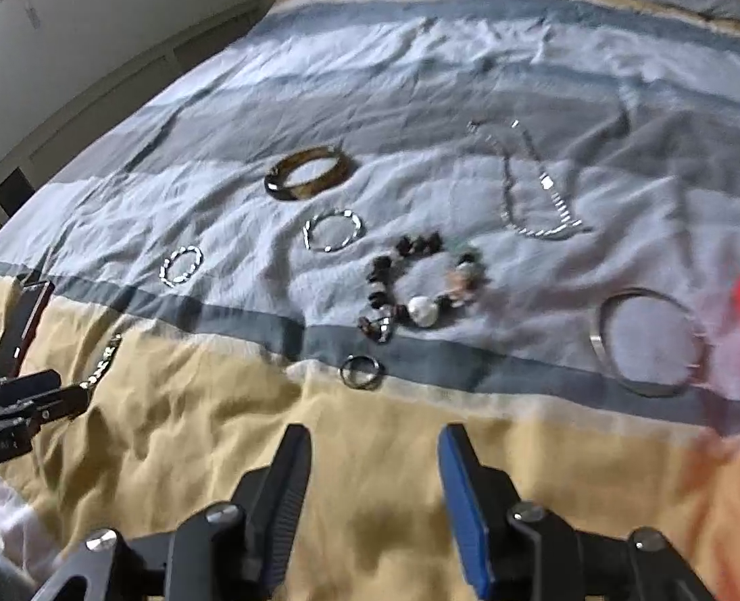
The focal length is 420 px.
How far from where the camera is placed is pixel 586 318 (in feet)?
0.66

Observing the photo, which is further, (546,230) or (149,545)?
(546,230)

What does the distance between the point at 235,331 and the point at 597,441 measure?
0.21 meters

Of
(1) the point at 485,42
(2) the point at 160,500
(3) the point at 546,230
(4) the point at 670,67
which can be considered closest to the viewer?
(2) the point at 160,500

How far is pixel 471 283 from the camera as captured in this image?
22.7cm

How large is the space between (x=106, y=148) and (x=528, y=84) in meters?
0.71

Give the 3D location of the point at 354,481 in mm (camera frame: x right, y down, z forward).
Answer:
(-7, 78, 167)

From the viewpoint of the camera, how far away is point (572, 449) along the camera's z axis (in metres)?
0.16

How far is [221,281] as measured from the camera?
0.28 meters

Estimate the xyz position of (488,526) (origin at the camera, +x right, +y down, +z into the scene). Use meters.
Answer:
(0.024, 0.045, 0.071)

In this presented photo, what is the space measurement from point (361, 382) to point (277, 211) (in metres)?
0.17

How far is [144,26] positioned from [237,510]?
1.82 m

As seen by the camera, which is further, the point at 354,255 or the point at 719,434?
the point at 354,255

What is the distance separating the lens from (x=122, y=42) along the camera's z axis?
113.6cm

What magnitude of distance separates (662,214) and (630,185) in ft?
0.12

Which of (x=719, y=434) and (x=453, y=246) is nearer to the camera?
(x=719, y=434)

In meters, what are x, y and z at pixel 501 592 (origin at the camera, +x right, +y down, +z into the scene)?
(0.024, 0.053, 0.060)

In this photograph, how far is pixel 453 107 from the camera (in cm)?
38.2

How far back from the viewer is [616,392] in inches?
6.63

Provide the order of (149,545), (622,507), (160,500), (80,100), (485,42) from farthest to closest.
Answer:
(80,100), (485,42), (160,500), (622,507), (149,545)

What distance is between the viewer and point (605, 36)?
0.54m

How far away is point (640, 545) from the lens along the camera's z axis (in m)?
0.06

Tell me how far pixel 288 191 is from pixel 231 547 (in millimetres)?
305
